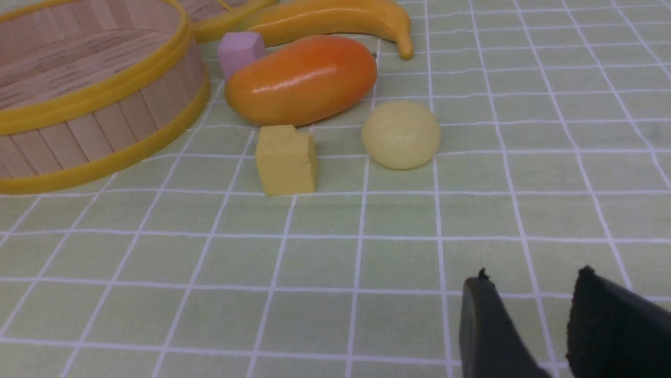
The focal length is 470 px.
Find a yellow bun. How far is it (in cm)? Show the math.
Location: (401, 126)
Edge pixels: (361, 134), (440, 134)
Span in pixels = 440 - 361 = 79 px
True span ≈ 5.4 cm
Distance from the camera = focal length * true span / span in pixels = 470 * 5.4 / 79 = 32.1 cm
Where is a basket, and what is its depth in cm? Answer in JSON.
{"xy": [106, 80], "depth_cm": 33.4}
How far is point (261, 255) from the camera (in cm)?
29.3
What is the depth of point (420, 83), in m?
0.42
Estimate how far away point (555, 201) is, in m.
0.30
